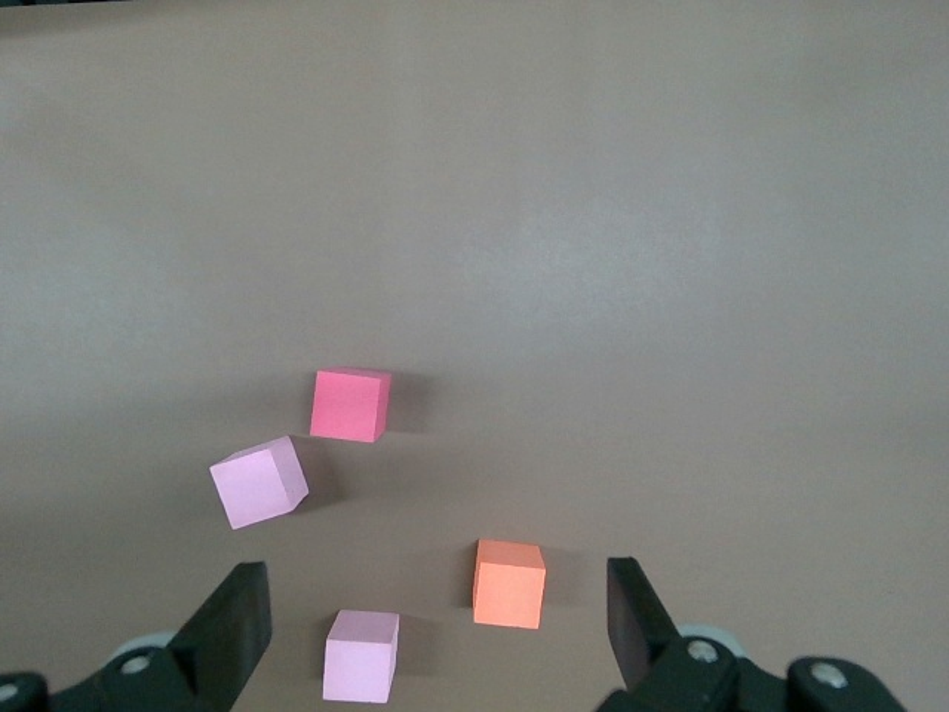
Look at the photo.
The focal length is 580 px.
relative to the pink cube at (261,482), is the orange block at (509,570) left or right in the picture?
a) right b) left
a)
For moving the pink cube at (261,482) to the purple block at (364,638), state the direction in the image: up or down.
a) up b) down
b)
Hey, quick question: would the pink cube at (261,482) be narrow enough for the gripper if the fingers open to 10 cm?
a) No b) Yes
b)
